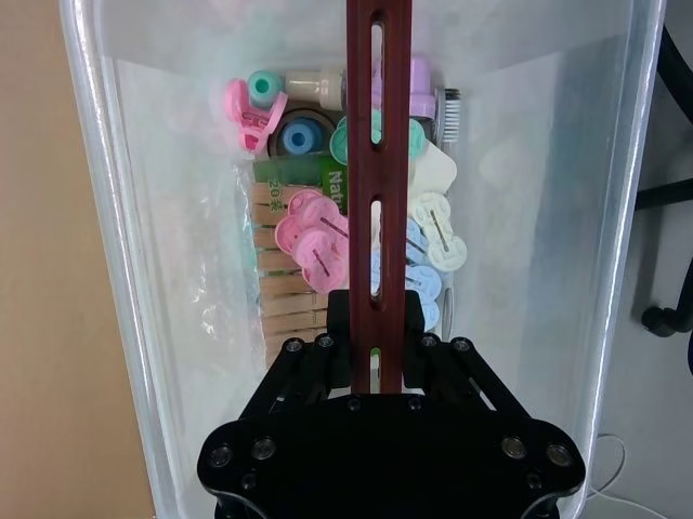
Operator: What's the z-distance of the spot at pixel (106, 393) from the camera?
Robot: around 39.4 centimeters
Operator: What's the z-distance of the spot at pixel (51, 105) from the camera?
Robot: around 31.5 centimeters
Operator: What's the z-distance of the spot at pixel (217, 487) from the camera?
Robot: around 10.1 centimeters
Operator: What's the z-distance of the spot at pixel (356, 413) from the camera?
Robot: around 11.9 centimeters
